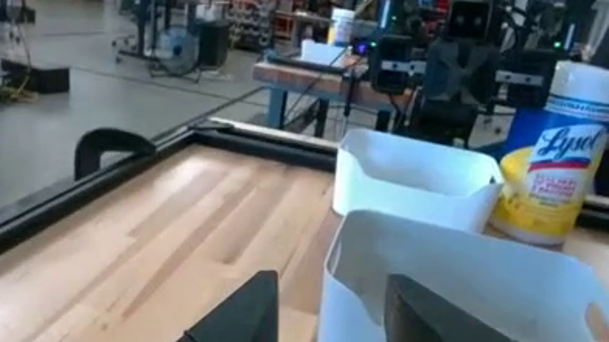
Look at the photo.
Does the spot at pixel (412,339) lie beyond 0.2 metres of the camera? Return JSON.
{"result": false}
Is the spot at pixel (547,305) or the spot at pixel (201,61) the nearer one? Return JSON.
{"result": "spot at pixel (547,305)"}
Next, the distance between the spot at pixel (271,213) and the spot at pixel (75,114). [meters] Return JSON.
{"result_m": 3.930}
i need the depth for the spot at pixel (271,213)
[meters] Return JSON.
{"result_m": 0.594}
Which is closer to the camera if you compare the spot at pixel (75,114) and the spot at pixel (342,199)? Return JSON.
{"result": "spot at pixel (342,199)"}
